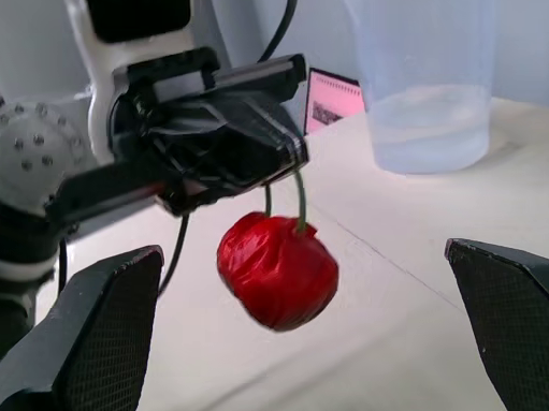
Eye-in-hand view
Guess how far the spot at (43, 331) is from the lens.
About 6.3 centimetres.
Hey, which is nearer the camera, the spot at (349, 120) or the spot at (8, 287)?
The spot at (8, 287).
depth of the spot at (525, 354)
About 7.3 centimetres.
